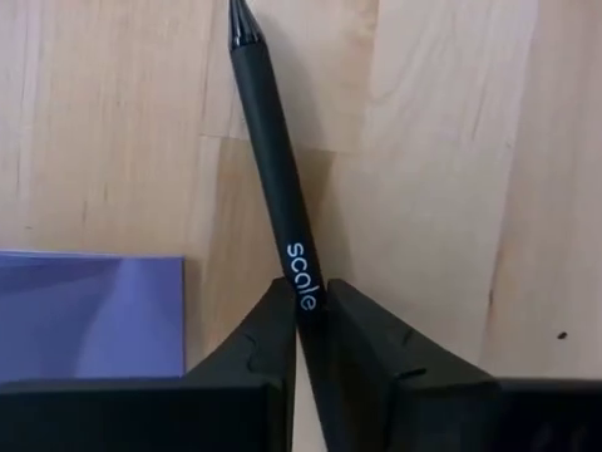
Pick the nearer of point (264, 162) and point (256, 393). Point (256, 393).
Point (345, 207): less than 140 millimeters from camera? True or false? True.
Please report the distance between the lens and the black pen at pixel (270, 150). 94 millimeters.
